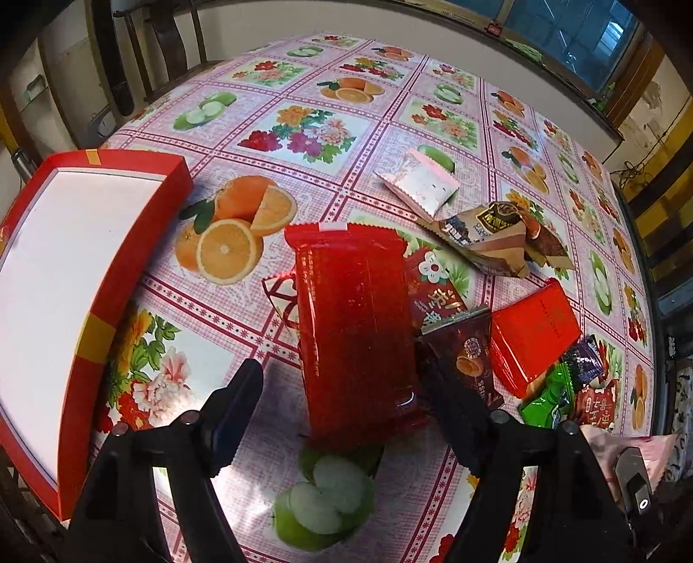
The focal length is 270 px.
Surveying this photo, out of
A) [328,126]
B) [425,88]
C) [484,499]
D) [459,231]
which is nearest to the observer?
[484,499]

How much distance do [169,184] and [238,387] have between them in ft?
0.446

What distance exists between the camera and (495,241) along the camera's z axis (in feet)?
0.476

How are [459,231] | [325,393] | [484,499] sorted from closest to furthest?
[484,499]
[325,393]
[459,231]

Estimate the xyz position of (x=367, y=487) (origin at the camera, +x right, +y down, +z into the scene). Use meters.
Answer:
(0.012, 0.105, 0.114)

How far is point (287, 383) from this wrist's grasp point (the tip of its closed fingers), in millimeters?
33

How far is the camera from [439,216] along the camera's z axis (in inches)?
7.54

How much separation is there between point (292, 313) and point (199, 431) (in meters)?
0.085

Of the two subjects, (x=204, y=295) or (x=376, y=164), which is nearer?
(x=204, y=295)

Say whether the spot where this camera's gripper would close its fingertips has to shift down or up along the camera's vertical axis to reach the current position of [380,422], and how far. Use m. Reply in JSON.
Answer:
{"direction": "down", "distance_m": 0.024}

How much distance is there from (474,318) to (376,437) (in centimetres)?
8.1

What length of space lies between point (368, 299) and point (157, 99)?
38.8 centimetres

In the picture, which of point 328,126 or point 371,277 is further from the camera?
point 328,126

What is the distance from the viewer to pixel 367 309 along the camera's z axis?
11.3 cm

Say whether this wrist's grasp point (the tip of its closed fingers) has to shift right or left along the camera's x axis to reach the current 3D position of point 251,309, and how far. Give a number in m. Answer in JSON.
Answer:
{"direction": "left", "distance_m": 0.053}

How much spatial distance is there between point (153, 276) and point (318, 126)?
0.638ft

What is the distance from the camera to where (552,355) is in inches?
5.65

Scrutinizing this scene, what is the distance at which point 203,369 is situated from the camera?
0.416ft

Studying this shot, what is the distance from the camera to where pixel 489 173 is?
0.231m

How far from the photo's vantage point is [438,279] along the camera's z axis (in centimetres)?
15.0

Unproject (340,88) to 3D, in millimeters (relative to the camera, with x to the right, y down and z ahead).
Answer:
(-5, -251, 261)

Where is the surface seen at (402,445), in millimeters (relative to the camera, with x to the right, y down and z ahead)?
(31, 85, 126)

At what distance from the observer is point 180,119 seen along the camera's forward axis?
0.203 metres

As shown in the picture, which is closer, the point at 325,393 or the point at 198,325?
the point at 325,393

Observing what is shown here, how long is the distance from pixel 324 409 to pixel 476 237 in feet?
0.480

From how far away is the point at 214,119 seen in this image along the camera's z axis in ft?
0.686

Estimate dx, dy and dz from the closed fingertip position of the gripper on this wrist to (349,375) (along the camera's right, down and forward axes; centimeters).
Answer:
(0.2, 0.0, -2.3)
